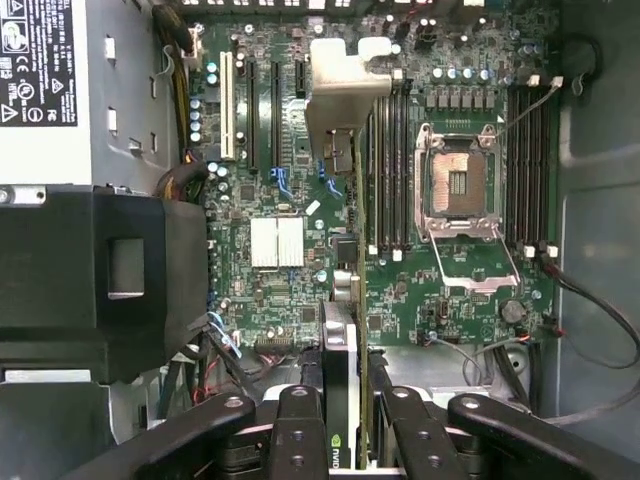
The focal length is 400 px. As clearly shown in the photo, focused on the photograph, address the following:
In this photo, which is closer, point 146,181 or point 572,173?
point 146,181

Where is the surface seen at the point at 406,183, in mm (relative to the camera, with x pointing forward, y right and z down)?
(342, 76, -53)

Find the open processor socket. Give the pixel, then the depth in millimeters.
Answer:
(459,185), 346 millimeters

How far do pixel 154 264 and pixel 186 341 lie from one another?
0.072 meters

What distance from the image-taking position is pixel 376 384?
0.396 feet

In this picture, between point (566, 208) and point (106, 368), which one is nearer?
point (106, 368)

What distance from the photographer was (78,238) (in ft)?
0.629

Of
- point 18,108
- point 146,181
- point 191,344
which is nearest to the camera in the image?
point 18,108

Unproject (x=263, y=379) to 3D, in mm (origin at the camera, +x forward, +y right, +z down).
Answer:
(348, -49, 119)

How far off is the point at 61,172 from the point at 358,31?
0.262 meters

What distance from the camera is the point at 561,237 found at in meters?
0.346

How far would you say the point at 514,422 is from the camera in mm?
91

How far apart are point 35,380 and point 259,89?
262 mm

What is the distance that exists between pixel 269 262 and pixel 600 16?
0.325 m

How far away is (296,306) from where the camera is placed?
347 millimetres

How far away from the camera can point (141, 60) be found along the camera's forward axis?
0.257 meters

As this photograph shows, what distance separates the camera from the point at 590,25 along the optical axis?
31.2 cm

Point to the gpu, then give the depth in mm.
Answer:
[341,350], 131 mm

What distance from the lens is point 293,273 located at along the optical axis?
1.131 ft
